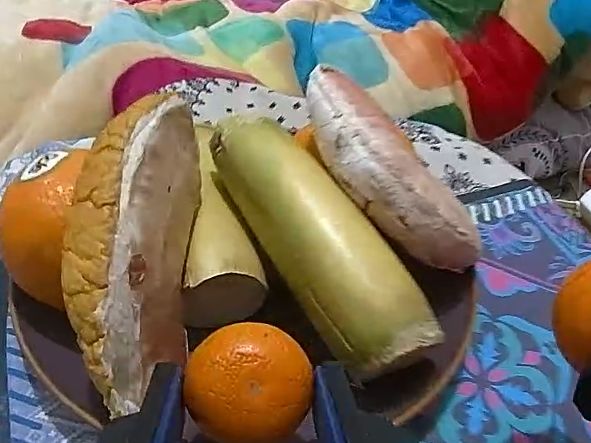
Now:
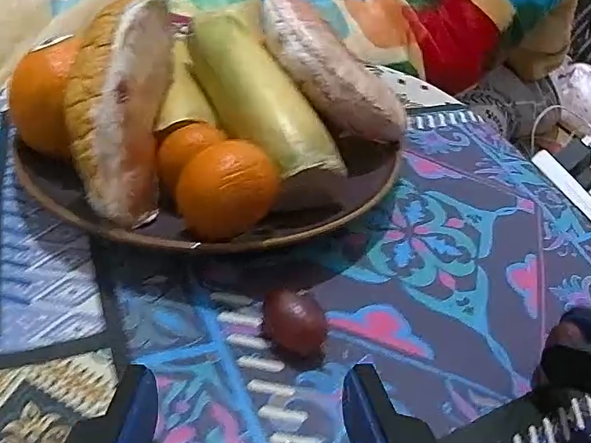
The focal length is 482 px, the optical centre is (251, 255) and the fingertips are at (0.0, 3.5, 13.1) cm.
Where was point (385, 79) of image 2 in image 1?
[446, 153]
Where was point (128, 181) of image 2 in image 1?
[152, 377]
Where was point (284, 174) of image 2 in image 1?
[375, 363]
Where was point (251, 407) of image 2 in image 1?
out of view
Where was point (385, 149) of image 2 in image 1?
[462, 277]
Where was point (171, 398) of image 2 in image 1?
out of view
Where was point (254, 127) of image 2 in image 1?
[323, 288]
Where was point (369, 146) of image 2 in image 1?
[446, 277]
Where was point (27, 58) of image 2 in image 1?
[16, 186]
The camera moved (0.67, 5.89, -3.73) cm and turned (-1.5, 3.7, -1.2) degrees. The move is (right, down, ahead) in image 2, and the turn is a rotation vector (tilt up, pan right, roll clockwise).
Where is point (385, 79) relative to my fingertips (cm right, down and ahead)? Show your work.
Match in image 1: (446, 153)
Lens distortion: too large to triangulate
Depth ≈ 32.2 cm
Right of the camera ≈ 9.6 cm
Down from the camera ≈ -12.7 cm
Offset = (right, down, depth) − fingertips = (9.6, -12.7, 32.2) − (0.0, 3.5, 13.1) = (9.6, -16.2, 19.1) cm
If I closed now, would that point be between the fingertips? no
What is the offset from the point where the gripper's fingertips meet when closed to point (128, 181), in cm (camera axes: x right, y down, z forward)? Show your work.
Match in image 1: (152, 377)
Lens distortion: small
With the camera's turn undone = (152, 377) rotated by (1.5, -3.7, 1.2) degrees = (117, 363)
Parallax in y = 363 − 181 = 182 px
Pixels from centre = 363 − 255 = 108 px
Depth = (focal length × move down − pixels from centre × move ahead) / parallax = (482 × 5.89 − 108 × (-3.73)) / 182 = (2838.98 − (-402.84)) / 182 = 3241.82 / 182 = 17.8 cm
Right of the camera ≈ -4.7 cm
Down from the camera ≈ -2.8 cm
Offset = (right, down, depth) − fingertips = (-4.7, -2.8, 17.8) − (0.0, 3.5, 13.1) = (-4.7, -6.3, 4.7) cm
If I closed now, would that point be between the fingertips? no
